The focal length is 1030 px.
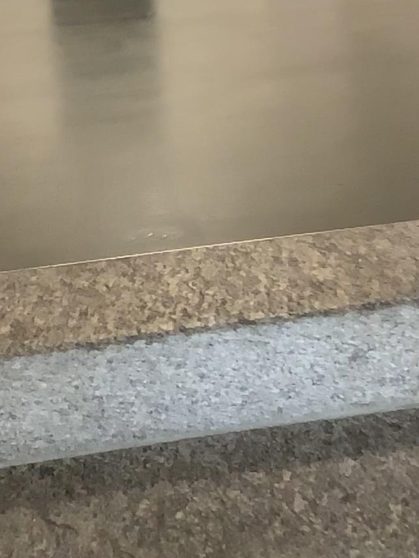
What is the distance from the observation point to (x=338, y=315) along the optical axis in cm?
141

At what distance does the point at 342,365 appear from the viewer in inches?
55.9

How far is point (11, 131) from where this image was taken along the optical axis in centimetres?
256

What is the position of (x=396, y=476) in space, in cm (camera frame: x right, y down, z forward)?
(23, 24, 130)

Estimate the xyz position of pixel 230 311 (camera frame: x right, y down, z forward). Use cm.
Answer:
(3, 4, 141)

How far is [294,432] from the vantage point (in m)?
1.41

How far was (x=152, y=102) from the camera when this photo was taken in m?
2.81

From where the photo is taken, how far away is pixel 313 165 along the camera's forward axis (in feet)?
6.75

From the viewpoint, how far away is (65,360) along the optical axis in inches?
53.6

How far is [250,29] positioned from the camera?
398 centimetres

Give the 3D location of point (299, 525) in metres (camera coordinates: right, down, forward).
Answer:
(0.10, 0.28, 1.23)

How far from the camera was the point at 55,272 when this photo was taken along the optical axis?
156cm
